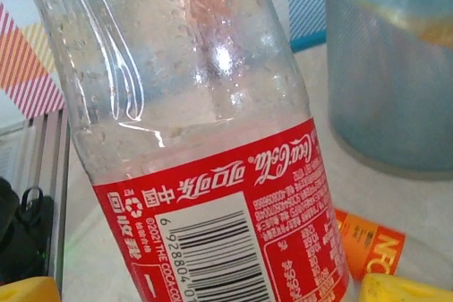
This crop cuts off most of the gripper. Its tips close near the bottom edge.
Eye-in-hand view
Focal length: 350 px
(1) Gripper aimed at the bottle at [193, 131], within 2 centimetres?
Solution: No
